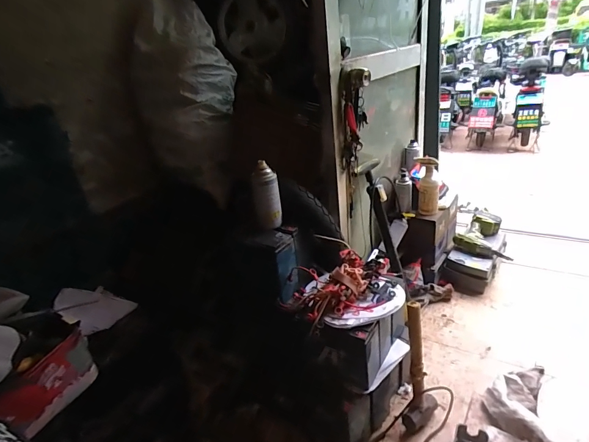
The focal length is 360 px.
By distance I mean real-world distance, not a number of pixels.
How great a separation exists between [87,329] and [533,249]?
178.7 cm

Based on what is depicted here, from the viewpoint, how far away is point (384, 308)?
86.5 cm

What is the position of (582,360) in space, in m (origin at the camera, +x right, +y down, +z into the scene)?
(0.880, 0.426, 1.093)

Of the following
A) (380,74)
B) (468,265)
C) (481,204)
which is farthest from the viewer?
(481,204)

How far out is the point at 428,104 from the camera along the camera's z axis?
1.594m

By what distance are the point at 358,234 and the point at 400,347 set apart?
38.6 centimetres

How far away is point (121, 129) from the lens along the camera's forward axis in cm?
131.5

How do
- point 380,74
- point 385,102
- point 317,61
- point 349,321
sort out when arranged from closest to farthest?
point 349,321 < point 317,61 < point 380,74 < point 385,102

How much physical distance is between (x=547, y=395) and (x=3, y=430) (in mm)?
1235

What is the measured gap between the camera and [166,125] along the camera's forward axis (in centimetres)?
152.5

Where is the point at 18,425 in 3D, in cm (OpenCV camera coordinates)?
(-48.7, 36.2, 63.2)

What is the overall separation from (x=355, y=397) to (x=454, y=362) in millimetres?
445

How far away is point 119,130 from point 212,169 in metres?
0.393

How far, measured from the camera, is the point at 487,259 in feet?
4.608

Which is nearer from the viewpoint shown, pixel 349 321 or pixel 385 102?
pixel 349 321

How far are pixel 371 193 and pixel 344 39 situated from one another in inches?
18.44

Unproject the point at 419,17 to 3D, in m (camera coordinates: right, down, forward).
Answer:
(0.485, -0.791, 1.390)

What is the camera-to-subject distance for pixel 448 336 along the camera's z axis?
4.026 ft

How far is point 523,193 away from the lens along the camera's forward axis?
7.432ft

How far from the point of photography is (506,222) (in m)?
2.076

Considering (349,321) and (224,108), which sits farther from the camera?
(224,108)

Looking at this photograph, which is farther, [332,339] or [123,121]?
[123,121]

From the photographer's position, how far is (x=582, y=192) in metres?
2.298
